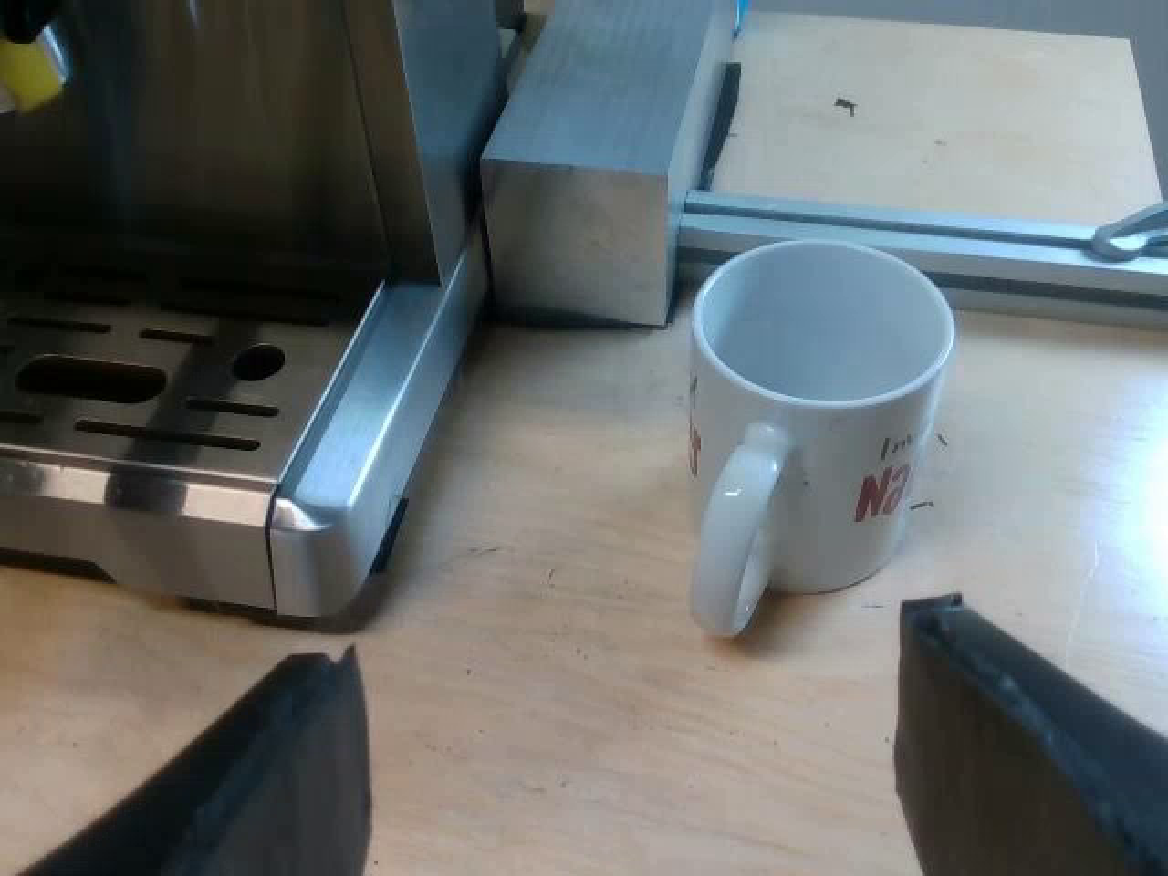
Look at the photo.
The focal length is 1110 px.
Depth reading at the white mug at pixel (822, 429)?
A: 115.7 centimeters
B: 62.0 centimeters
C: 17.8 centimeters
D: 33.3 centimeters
D
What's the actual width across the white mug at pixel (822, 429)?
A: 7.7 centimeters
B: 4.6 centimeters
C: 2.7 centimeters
A
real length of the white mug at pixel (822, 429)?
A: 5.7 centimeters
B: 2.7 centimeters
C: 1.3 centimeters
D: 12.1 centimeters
D
